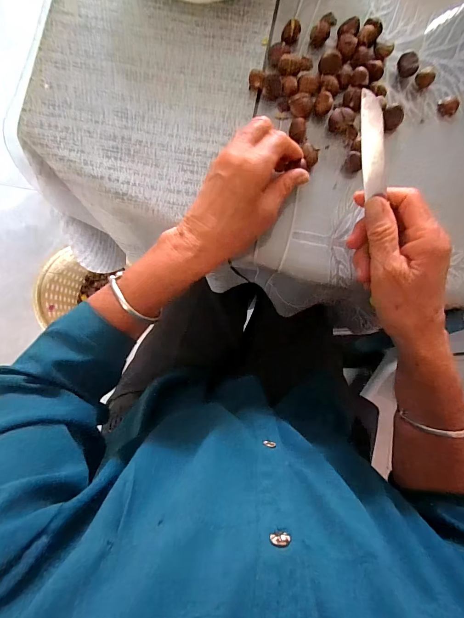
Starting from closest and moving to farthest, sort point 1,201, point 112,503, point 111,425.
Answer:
point 112,503, point 111,425, point 1,201

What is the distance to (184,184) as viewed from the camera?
0.33 metres

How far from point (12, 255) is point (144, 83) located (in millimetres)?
952

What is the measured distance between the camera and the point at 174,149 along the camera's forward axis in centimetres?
33.7

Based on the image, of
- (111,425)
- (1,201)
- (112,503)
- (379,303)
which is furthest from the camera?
(1,201)

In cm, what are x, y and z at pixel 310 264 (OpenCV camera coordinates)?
(7.9, -4.5, 32.3)

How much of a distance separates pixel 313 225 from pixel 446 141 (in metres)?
0.17

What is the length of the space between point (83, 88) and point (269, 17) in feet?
0.71

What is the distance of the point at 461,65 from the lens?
33.8 centimetres

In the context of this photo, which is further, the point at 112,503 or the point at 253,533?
the point at 112,503

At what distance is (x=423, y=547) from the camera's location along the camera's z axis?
9.51 inches

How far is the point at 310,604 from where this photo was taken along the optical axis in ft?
0.56

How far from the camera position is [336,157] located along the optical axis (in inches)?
13.08

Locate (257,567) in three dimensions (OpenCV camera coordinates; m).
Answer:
(0.015, 0.148, 0.183)

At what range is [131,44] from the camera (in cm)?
34.8

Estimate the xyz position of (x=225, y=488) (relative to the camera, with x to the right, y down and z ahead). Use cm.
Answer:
(-0.5, 13.7, 24.4)

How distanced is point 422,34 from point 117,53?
1.075ft

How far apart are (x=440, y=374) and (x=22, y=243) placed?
3.938 feet

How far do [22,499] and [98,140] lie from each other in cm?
32.8

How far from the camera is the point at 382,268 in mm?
258

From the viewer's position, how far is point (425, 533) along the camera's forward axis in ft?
0.86

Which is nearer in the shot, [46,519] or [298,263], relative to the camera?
[46,519]

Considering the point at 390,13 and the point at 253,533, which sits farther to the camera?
the point at 390,13
